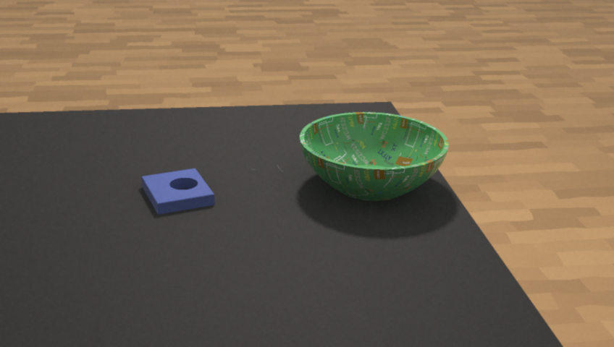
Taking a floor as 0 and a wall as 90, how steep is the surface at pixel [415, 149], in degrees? Roughly 53 degrees.
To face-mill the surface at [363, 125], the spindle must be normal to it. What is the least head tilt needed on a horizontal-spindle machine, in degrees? Roughly 22 degrees.
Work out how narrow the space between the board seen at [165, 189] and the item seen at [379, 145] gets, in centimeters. Roughly 9.4 centimetres.
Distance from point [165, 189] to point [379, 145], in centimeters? Roughly 23.3 centimetres.
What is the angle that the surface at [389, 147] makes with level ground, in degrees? Roughly 49 degrees.
